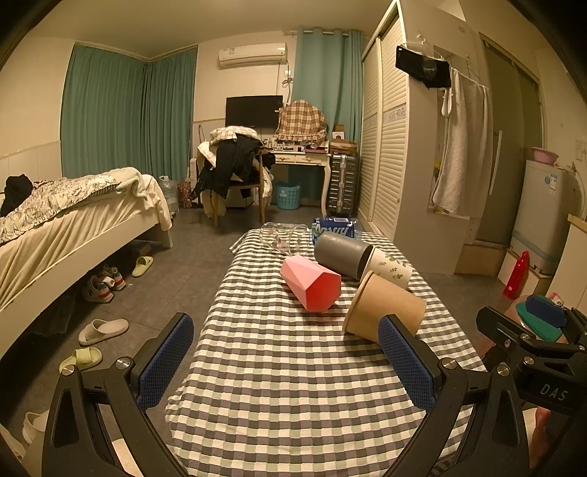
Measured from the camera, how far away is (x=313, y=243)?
53.5 cm

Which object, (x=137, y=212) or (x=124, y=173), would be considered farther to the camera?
(x=137, y=212)

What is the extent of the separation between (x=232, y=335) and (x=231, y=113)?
2909 mm

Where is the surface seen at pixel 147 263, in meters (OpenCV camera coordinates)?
(-0.943, 0.085, 1.338)

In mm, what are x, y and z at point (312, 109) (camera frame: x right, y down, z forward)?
(318, -1665, 2274)

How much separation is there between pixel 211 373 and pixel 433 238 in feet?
5.009

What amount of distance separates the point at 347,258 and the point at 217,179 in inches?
60.56

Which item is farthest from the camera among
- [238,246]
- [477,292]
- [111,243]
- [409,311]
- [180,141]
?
[180,141]

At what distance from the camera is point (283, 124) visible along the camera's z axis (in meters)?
2.335

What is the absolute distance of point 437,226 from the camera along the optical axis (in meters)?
1.243

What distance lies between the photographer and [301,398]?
198 millimetres

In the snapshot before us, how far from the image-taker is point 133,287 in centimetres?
112.6

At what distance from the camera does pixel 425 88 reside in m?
0.886

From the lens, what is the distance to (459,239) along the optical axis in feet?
4.095

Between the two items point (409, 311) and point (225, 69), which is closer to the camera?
point (409, 311)

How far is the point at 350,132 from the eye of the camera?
7.834 ft

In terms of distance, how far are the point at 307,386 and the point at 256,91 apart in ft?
9.976
